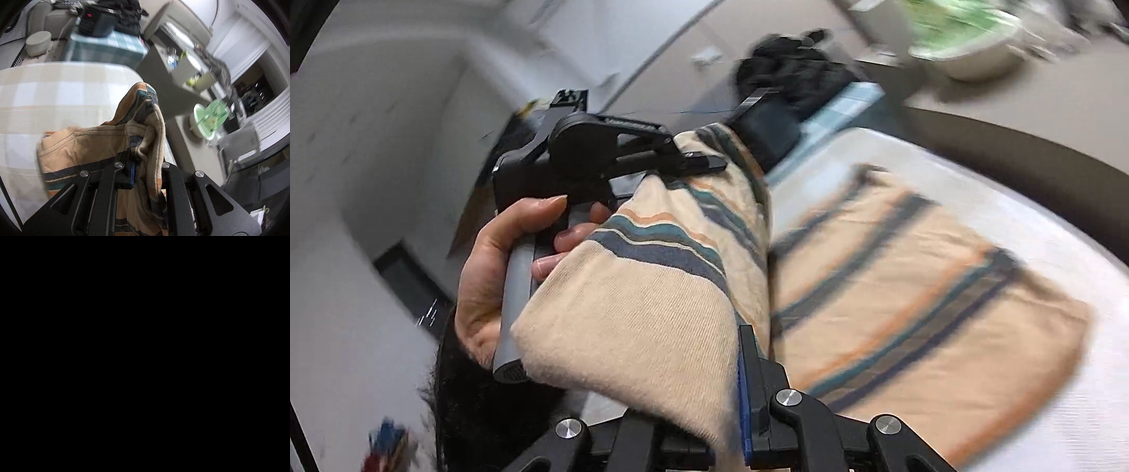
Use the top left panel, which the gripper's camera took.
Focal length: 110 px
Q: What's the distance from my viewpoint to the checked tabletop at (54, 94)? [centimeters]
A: 24.3 cm.
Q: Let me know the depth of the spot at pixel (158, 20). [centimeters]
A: 168.1 cm.
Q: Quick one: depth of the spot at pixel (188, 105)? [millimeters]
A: 680 mm.
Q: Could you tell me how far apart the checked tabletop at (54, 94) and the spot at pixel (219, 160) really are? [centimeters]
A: 73.4 cm.
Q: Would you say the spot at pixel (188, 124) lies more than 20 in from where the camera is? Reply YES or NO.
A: NO.
